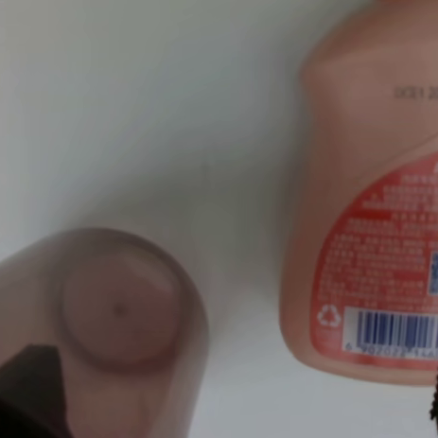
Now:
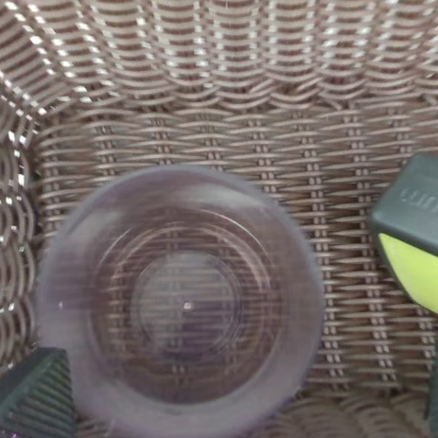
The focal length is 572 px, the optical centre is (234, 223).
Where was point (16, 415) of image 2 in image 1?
on the gripper
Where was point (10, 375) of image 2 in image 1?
on the gripper
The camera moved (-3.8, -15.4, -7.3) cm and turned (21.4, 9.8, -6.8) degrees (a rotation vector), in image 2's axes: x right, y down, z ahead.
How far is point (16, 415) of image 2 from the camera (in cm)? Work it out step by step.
Match in image 1: it moves with the camera, so can't triangulate
Depth by eye ≈ 9.6 cm
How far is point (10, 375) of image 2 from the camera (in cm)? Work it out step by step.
Match in image 1: it moves with the camera, so can't triangulate
Depth by eye ≈ 10.5 cm
